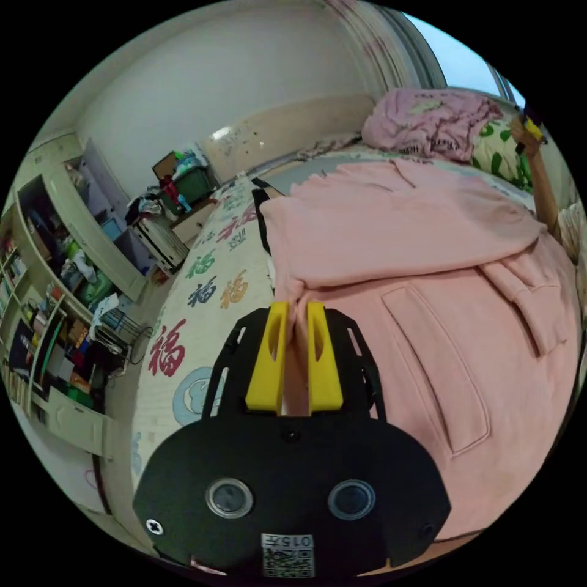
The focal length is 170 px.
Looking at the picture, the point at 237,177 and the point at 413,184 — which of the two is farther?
the point at 237,177

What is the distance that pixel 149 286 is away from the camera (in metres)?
1.916

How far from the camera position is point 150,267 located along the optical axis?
7.153ft

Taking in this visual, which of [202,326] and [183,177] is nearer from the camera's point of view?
[202,326]

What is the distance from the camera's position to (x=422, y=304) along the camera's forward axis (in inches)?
6.25

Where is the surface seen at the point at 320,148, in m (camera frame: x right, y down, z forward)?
(0.241, -1.419, 1.235)

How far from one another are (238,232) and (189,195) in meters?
1.670

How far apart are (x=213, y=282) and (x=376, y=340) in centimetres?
36.5

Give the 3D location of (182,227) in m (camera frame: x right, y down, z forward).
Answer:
(-1.187, -0.752, 1.490)

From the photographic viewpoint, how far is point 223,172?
166.6 cm

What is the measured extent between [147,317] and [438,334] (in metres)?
2.413

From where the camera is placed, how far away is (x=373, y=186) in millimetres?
370

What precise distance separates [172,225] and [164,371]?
1.890 meters

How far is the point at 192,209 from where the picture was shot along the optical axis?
1.493 meters

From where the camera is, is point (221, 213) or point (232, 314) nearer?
point (232, 314)

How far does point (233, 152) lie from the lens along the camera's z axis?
1.524 m

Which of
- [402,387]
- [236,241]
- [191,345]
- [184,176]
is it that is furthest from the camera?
[184,176]

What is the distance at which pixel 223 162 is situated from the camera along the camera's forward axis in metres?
1.583

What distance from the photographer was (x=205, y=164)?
149.4cm

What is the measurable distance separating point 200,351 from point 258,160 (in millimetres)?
2256

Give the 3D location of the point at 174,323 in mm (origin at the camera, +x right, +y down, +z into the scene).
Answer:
(-281, 57, 340)

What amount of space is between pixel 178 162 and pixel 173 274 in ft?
4.632

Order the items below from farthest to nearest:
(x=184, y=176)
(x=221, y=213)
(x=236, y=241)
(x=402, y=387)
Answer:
(x=184, y=176), (x=221, y=213), (x=236, y=241), (x=402, y=387)
